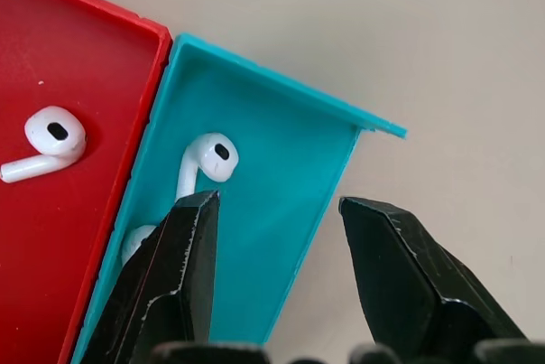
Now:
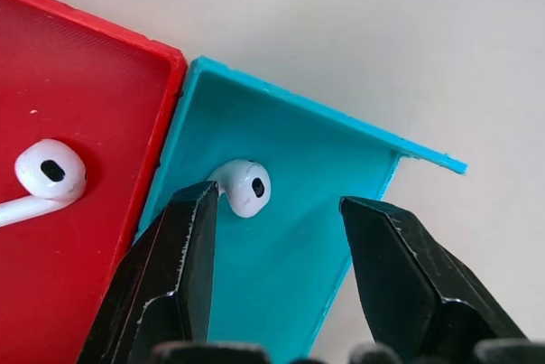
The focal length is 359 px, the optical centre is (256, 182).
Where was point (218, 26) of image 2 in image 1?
[201, 12]
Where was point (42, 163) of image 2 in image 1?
[49, 125]
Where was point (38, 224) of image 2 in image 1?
[42, 182]
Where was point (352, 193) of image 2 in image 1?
[318, 161]
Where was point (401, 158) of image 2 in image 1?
[361, 131]
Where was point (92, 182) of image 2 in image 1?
[91, 144]
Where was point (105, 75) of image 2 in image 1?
[103, 52]
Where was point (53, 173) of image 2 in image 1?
[58, 133]
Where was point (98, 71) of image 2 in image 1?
[97, 48]
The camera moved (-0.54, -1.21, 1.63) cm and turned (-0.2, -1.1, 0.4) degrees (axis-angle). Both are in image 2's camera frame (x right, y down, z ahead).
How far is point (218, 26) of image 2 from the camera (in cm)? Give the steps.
In image 1: (201, 12)
Lens distortion: small
Corrected for the turn = (201, 12) rotated by (0.2, 1.1, -0.4) degrees = (207, 11)
Parallax in y = 11 - 26 = -15 px
Pixels from centre = 11 - 182 = -171 px
Depth = (focal length * move down - pixels from centre * move ahead) / parallax = (359 * (-1.21) - (-171) * 1.63) / (-15) = (-434.39 - (-278.73)) / (-15) = -155.66 / (-15) = 10.4 cm
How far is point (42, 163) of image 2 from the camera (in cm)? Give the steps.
In image 1: (49, 125)
Lens distortion: small
Corrected for the turn = (49, 125) rotated by (0.2, 1.1, -0.4) degrees = (58, 126)
Parallax in y = 126 - 163 = -37 px
Pixels from centre = 126 - 182 = -56 px
Depth = (focal length * move down - pixels from centre * move ahead) / parallax = (359 * (-1.21) - (-56) * 1.63) / (-37) = (-434.39 - (-91.28)) / (-37) = -343.11 / (-37) = 9.3 cm
